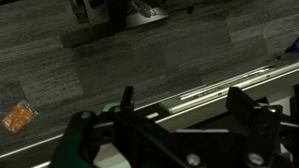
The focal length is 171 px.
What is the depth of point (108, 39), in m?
1.128
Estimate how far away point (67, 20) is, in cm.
109.2
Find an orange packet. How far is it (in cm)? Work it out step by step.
Pixel: (18, 118)
Endpoints: (7, 128), (30, 106)
Size in the image = √((30 − 7)² + (128 − 106)²) = 32 px
True size ≈ 19.1 cm
Depth = focal length × true size ÷ size in the image = 171 × 19.1 ÷ 32 = 102.1 cm
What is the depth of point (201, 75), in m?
1.229
